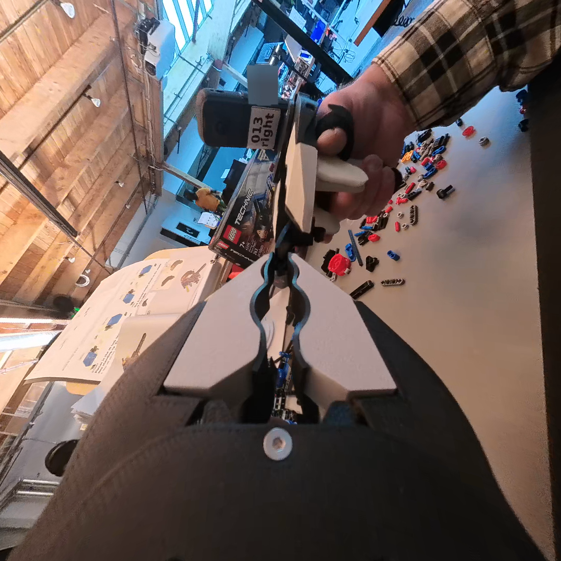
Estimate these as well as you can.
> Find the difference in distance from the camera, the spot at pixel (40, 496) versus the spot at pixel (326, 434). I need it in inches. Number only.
184.5
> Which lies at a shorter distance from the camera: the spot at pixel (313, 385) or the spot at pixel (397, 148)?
spot at pixel (313, 385)
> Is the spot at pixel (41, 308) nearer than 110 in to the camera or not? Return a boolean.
false
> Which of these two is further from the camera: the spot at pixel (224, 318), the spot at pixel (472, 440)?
spot at pixel (224, 318)
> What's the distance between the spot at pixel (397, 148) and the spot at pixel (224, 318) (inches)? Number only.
9.3
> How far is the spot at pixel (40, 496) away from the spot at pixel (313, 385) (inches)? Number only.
314.4
